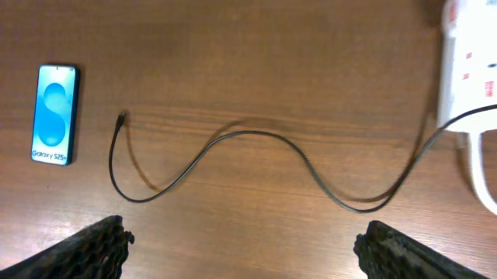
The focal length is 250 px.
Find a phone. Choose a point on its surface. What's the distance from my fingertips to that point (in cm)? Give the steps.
Where the fingertips would meet: pixel (245, 231), depth ≈ 9.5 cm
Phone: pixel (56, 107), depth ≈ 40.1 cm
Ahead = object depth - fingertip depth = 40.1 - 9.5 = 30.6 cm
Right of the fingertips ≈ -30.5 cm
Down from the fingertips ≈ -8.5 cm
Distance = √(ahead² + right² + down²) = √(30.6² + (-30.5)² + (-8.5)²) = 44.0 cm
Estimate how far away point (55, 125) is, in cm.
40.0
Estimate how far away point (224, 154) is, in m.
0.35
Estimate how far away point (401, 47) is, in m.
0.31
